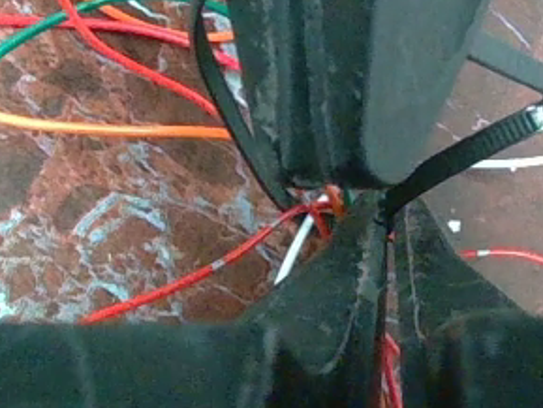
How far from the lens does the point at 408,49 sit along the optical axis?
0.228 ft

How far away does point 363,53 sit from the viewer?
0.06 meters

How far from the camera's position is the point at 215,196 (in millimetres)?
153

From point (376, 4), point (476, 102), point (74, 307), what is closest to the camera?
point (376, 4)

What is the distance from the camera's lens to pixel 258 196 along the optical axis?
0.511ft

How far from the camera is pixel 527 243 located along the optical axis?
0.583 ft

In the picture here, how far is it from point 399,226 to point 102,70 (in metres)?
0.07

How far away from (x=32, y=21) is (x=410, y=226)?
8.3cm

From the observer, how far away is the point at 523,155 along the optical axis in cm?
18.3

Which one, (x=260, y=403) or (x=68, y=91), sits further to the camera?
(x=68, y=91)

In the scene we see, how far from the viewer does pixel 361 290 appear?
9.4 centimetres

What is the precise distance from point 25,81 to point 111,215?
3.0cm

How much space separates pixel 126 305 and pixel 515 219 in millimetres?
94

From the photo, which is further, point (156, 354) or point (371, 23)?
point (371, 23)

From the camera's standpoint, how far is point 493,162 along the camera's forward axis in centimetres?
17.9

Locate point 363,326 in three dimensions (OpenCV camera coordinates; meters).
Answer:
(0.011, 0.014, 0.085)

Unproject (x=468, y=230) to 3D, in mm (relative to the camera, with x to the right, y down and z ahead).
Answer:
(47, 6, 172)

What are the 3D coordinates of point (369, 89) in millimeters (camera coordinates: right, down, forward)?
(9, -10, 65)

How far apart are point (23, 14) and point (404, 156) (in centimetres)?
10.0

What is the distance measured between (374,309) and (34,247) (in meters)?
0.07

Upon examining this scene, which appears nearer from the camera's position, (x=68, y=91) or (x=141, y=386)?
(x=141, y=386)

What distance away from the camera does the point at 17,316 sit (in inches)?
5.39

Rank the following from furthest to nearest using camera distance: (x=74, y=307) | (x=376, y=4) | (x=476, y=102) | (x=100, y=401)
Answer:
(x=476, y=102) → (x=74, y=307) → (x=376, y=4) → (x=100, y=401)
